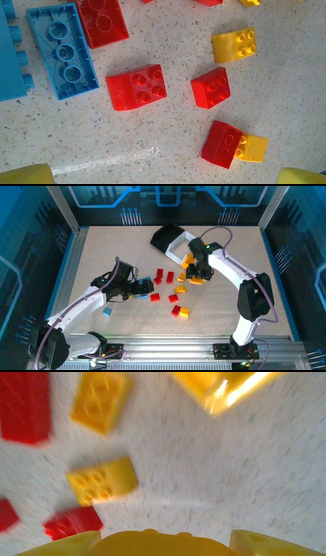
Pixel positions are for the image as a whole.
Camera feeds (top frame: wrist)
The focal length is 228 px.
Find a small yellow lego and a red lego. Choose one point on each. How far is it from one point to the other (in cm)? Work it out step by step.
Small yellow lego: pixel (253, 148), depth ≈ 27.3 cm
Red lego: pixel (224, 142), depth ≈ 25.9 cm
Difference in the image plane ≈ 4.1 cm
Depth difference = 27.3 − 25.9 = 1.4 cm
Straight-line distance = √(difference in the image plane² + depth difference²) = √(4.1² + 1.4²) = 4.3 cm
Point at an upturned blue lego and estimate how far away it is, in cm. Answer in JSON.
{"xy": [62, 51], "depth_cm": 16.6}
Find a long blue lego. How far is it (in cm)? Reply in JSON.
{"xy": [0, 45], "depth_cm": 13.4}
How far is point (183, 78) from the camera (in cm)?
24.5
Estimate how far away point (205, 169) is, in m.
0.280
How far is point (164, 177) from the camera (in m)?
0.249
